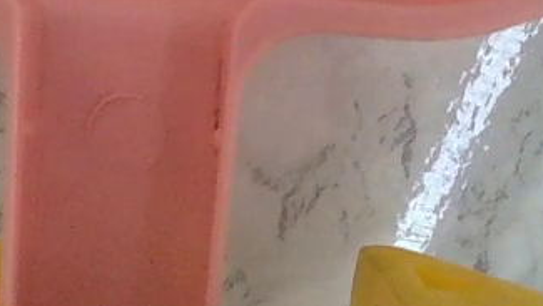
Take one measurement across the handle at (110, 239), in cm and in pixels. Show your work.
Physical size ~ 2.3 cm
Endpoints: (5, 234), (222, 245)
Size in the image = sqrt((222 - 5)**2 + (245 - 234)**2) = 217 px
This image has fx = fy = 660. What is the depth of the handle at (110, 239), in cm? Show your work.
Distance = focal length * physical size / size in the image = 660 * 2.3 / 217 = 7.0 cm
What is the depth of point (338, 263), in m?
0.11
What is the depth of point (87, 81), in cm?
6.8
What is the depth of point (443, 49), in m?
0.11
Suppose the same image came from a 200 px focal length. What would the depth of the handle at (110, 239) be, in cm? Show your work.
Distance = focal length * physical size / size in the image = 200 * 2.3 / 217 = 2.1 cm
